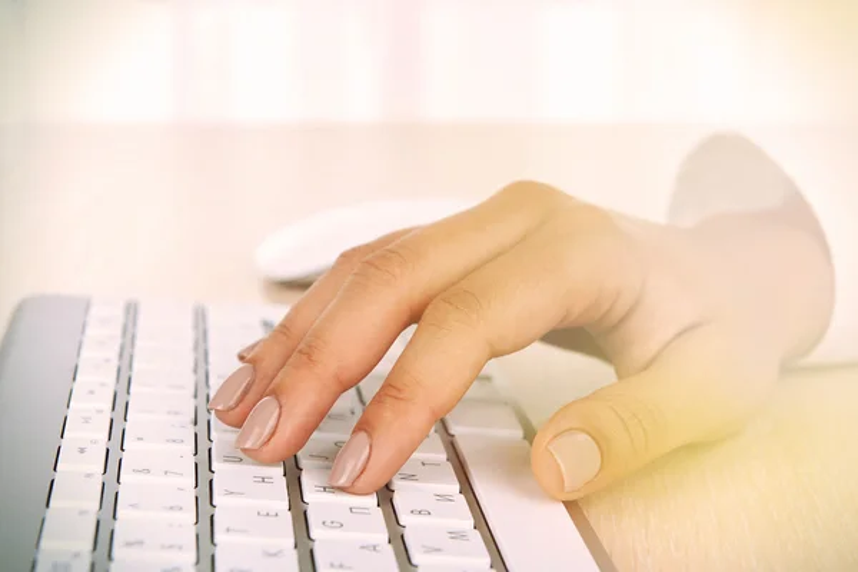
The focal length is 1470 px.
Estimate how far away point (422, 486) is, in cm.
35.6
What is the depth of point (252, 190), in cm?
67.5
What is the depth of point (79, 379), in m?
0.40
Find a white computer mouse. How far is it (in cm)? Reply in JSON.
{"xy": [343, 235], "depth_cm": 54.9}
